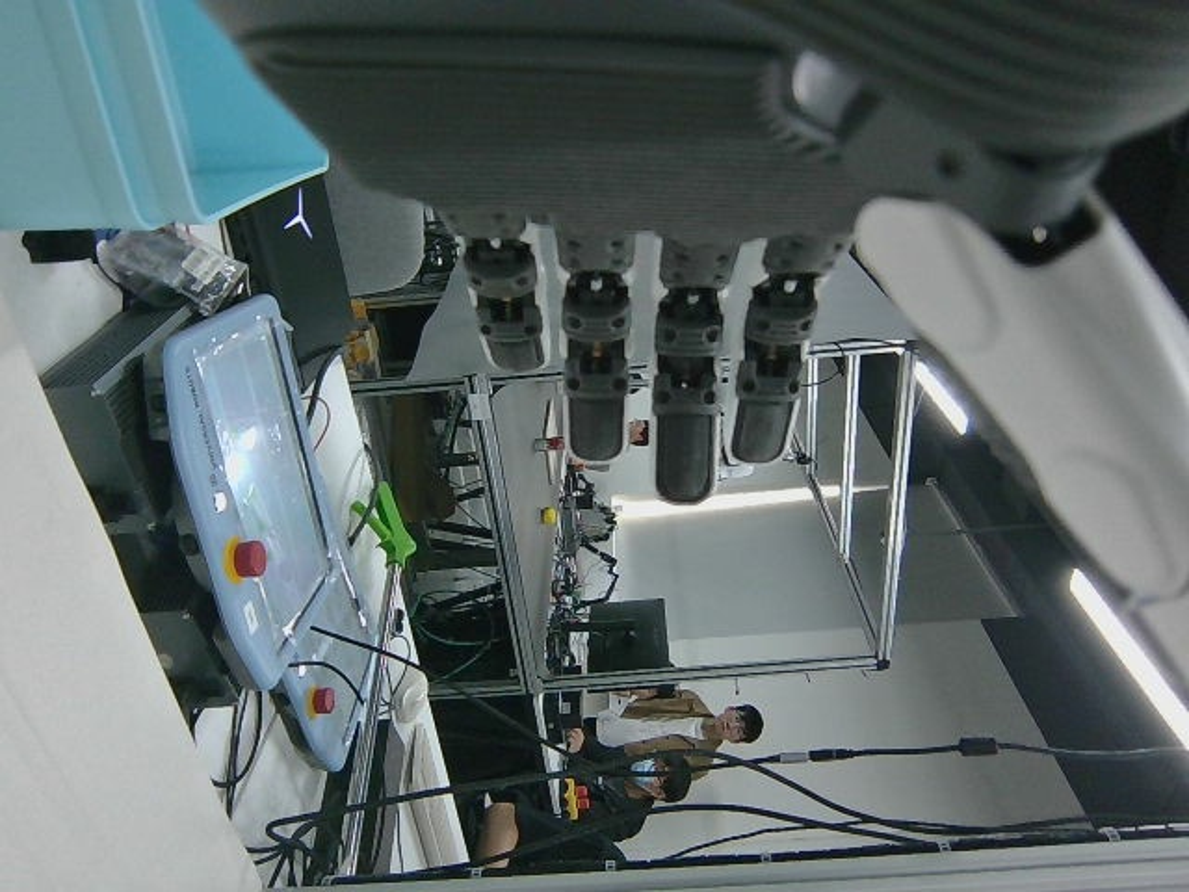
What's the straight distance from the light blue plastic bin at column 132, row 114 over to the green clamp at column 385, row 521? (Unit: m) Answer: about 0.885 metres
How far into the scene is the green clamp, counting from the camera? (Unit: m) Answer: about 1.265 metres
